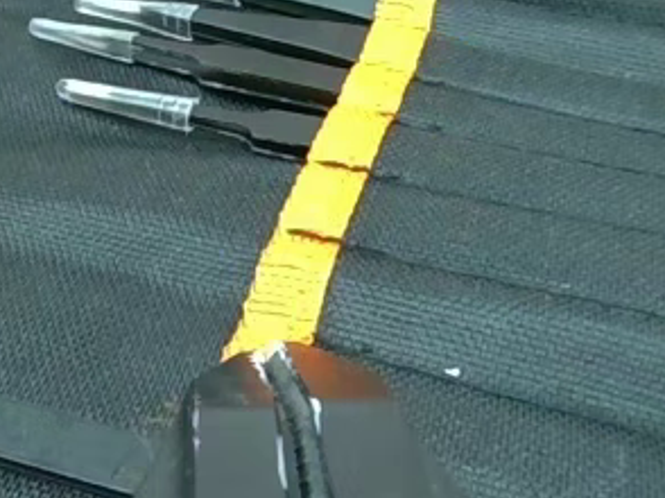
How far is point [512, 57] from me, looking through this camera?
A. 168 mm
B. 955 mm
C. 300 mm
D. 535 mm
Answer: A. 168 mm
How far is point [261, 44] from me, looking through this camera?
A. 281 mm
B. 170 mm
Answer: B. 170 mm
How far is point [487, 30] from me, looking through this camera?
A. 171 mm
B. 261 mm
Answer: A. 171 mm
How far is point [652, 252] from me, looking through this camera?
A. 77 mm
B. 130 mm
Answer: B. 130 mm
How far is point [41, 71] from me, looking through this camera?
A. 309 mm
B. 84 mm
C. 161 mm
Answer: C. 161 mm
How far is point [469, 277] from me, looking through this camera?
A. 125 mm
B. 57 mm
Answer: A. 125 mm
